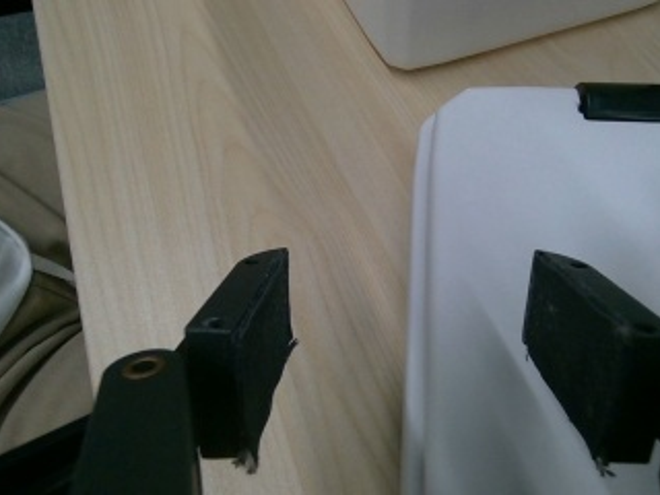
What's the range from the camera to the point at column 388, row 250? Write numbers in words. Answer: sixteen centimetres
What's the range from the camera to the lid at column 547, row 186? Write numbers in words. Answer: fourteen centimetres
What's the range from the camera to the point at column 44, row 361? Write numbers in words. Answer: twenty-five centimetres
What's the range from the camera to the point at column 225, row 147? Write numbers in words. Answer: twenty centimetres
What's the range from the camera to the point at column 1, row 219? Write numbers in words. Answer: twenty-nine centimetres
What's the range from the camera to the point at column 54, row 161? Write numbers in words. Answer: thirty-one centimetres
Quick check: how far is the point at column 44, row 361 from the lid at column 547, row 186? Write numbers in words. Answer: twenty-seven centimetres
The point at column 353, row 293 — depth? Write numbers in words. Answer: sixteen centimetres
